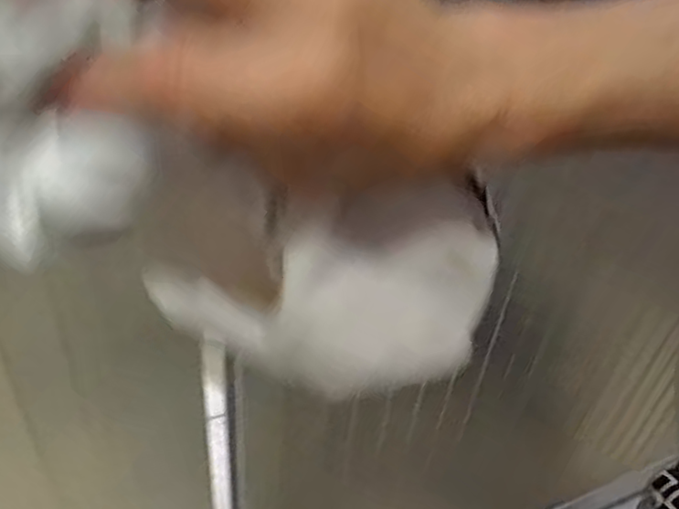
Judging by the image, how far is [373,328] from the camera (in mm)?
246

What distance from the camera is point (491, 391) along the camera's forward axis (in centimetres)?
97.7

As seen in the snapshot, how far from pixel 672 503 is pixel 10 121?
0.621 m

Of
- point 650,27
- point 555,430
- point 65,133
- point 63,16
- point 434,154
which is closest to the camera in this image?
point 63,16

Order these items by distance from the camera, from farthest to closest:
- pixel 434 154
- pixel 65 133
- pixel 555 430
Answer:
1. pixel 555 430
2. pixel 434 154
3. pixel 65 133

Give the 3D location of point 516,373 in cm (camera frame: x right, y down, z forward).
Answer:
(23.9, 15.9, 95.7)

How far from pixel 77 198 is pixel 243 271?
0.085m

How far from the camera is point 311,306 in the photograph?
0.231 metres

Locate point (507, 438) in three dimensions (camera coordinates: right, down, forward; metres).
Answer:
(0.232, 0.255, 0.990)

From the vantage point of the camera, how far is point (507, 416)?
38.65 inches

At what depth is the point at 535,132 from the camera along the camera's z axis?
213 mm

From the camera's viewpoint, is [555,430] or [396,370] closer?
[396,370]

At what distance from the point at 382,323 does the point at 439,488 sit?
0.828 metres

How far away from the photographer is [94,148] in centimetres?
17.9

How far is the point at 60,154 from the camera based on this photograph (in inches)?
6.92

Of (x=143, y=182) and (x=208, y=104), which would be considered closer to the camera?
(x=208, y=104)

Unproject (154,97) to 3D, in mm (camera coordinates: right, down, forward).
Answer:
(-47, -40, 164)

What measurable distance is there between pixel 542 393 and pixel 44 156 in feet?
2.923

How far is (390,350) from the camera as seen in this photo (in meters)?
0.251

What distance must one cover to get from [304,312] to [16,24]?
12.7 centimetres

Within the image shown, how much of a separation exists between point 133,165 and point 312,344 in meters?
0.091

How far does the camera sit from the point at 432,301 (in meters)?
0.261

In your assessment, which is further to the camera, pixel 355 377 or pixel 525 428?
pixel 525 428
